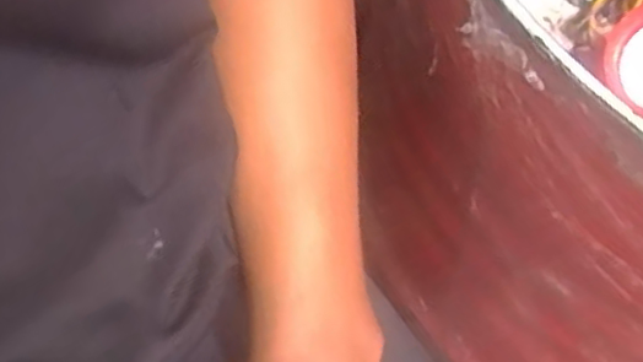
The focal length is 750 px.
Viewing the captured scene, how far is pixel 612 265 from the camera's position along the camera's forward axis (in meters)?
0.35

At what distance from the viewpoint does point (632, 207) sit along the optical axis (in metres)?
0.31

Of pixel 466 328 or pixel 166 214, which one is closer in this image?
pixel 166 214

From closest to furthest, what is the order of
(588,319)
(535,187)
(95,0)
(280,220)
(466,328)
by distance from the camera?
(95,0) → (280,220) → (535,187) → (588,319) → (466,328)

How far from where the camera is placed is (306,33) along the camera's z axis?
1.060 feet

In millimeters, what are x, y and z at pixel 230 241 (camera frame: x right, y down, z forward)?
(-39, 26, 322)

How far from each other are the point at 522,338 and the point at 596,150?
0.616 ft

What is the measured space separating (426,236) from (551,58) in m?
0.20

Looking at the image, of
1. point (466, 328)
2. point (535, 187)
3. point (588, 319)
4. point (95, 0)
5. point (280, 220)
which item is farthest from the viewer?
point (466, 328)

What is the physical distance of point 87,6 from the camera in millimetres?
250

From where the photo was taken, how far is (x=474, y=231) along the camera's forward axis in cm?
42.4

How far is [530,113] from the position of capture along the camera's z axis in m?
0.33

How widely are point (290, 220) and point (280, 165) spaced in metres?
0.02

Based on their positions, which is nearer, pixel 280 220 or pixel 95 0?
pixel 95 0

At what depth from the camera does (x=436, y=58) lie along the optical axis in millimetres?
380

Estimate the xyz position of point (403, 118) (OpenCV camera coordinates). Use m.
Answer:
(0.048, -0.037, 0.444)

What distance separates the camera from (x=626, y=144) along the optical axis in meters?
0.29

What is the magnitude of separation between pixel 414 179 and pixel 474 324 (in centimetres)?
11.0

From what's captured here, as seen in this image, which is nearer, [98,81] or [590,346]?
[98,81]

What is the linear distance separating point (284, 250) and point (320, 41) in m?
0.10

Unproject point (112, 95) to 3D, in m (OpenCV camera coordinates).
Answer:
(-0.077, -0.032, 0.276)

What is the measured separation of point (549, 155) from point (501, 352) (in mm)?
203

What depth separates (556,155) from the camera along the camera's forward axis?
12.89 inches
